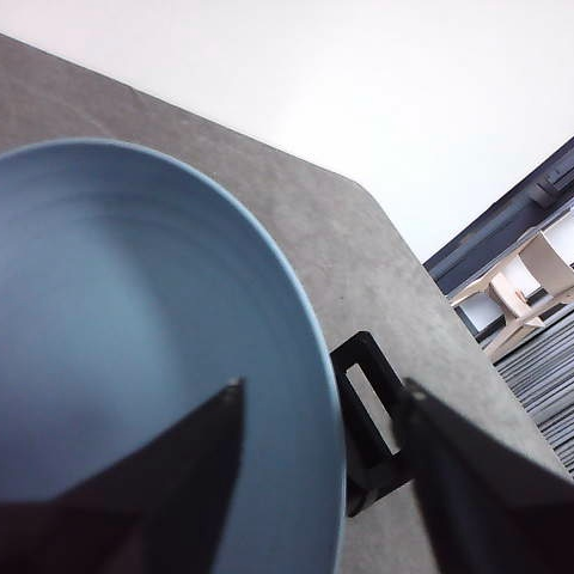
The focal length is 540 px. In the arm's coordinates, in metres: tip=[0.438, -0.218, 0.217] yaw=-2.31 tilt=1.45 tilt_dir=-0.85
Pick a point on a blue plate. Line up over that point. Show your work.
Blue plate: pixel (108, 286)
Spot straight below the gripper: below the picture
Error right in the picture ≈ -0.053 m
Error up in the picture ≈ 0.075 m
Picture right, in the arm's axes = (cos(yaw), sin(yaw)) = (cos(-2.31), sin(-2.31)) = (-0.674, -0.739)
Picture up, in the arm's axes = (-sin(yaw), cos(yaw)) = (0.739, -0.674)
Move = error right × picture right + error up × picture up = -0.053 × (-0.674, -0.739) + 0.075 × (0.739, -0.674) = (0.091, -0.011) m
New position = tip + move = (0.438, -0.218) + (0.091, -0.011) = (0.529, -0.229) m
Distance to move = √(0.091² + (-0.011)²) = 0.092 m
Already lined up (within 0.02 m)? 0.092 ≥ 0.02, so no
